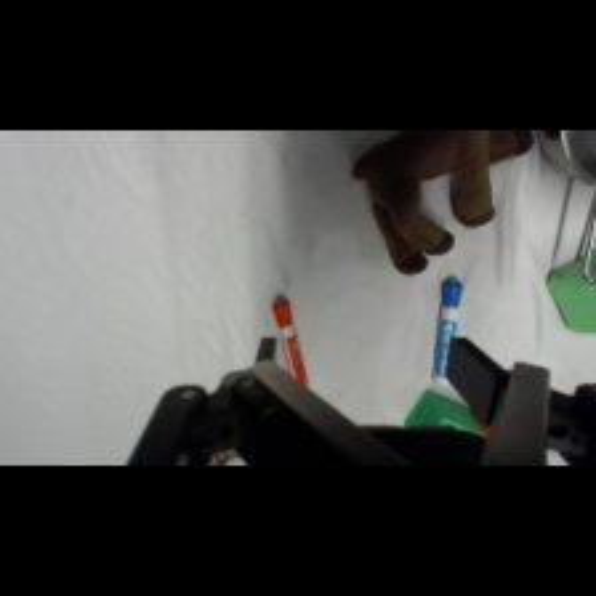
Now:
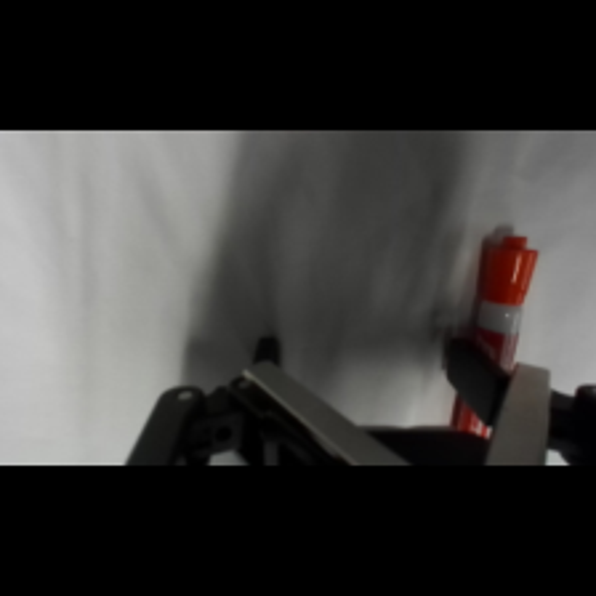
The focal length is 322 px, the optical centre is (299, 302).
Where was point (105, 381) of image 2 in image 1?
[177, 369]
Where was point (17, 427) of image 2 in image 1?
[149, 389]
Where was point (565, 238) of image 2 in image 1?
[343, 289]
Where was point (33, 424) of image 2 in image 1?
[154, 388]
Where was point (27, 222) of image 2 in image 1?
[141, 317]
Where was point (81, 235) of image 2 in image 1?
[159, 319]
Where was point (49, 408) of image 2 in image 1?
[159, 381]
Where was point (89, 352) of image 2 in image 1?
[169, 359]
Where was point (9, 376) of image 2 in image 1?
[143, 371]
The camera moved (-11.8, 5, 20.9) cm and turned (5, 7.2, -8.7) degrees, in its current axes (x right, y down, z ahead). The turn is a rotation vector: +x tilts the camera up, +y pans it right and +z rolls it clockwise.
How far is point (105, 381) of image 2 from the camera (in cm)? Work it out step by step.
Match in image 1: (177, 369)
Lens distortion: small
With the camera's turn undone = (177, 369) rotated by (-5, -7.2, 8.7) degrees = (113, 380)
Shift in x = 113 - 105 = 8 px, too small to triangulate
Depth by eye ≈ 14.8 cm
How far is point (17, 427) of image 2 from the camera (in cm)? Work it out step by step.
Match in image 1: (149, 389)
Lens distortion: small
With the camera's turn undone = (149, 389) rotated by (-5, -7.2, 8.7) degrees = (76, 398)
Shift in x = 76 - 17 = 59 px
Pixels from centre = 76 - 299 = -223 px
Depth = (focal length × move right - pixels from centre × move ahead) / shift = (322 × (-11.8) - (-223) × 20.9) / 59 = (-3799.6 - (-4660.7)) / 59 = 861.1 / 59 = 14.6 cm
